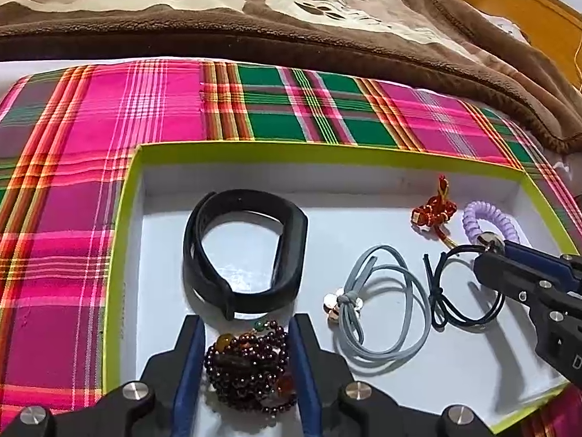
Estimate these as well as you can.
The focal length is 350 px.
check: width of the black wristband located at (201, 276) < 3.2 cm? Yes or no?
no
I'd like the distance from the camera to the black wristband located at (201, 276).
The black wristband located at (201, 276) sits about 13.6 cm away.
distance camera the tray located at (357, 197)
It's roughly 19.2 cm from the lens.
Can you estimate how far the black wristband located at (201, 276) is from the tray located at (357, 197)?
They're about 10.7 cm apart.
